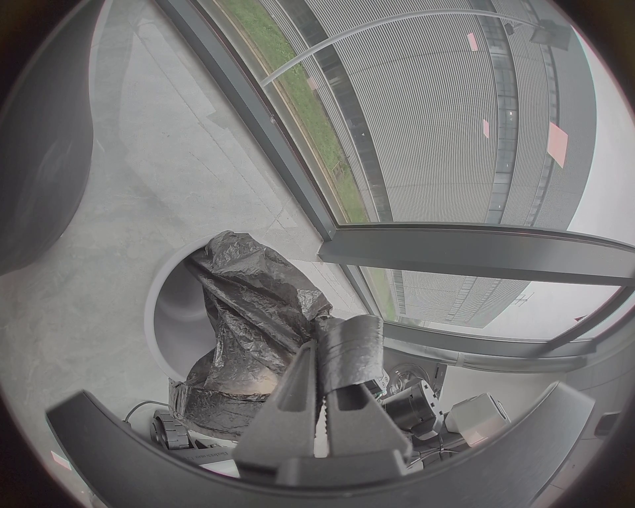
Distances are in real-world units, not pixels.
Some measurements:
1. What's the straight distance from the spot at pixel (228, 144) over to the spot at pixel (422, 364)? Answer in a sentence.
distance from the spot at pixel (228, 144) to the spot at pixel (422, 364) is roughly 2.232 m
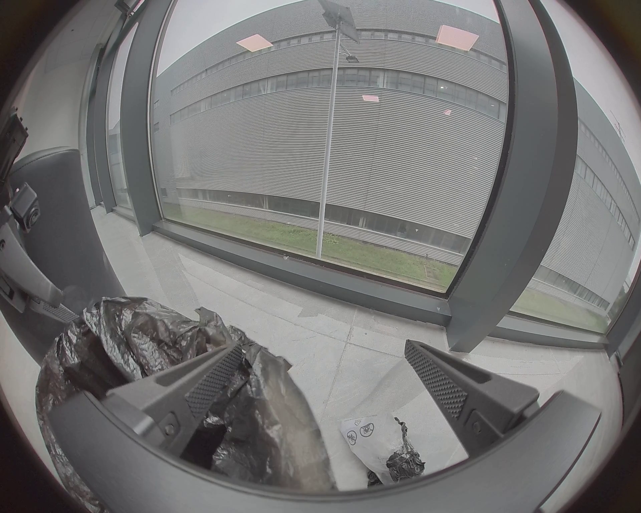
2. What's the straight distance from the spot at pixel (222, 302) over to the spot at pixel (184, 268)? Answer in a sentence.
distance from the spot at pixel (222, 302) to the spot at pixel (184, 268) is roughly 0.263 m
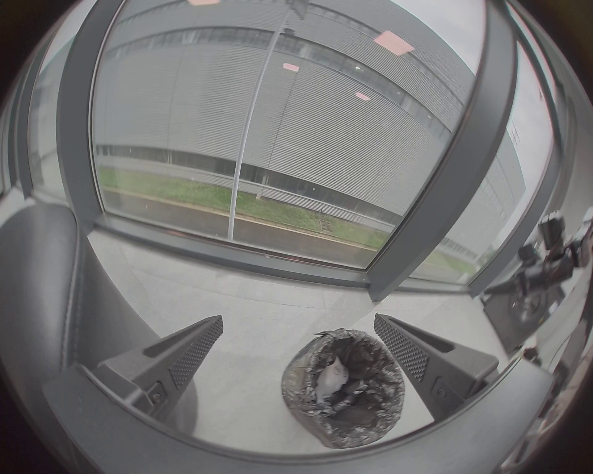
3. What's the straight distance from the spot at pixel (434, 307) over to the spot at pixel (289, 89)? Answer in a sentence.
distance from the spot at pixel (434, 307) to the spot at pixel (289, 89) is roughly 1.323 m
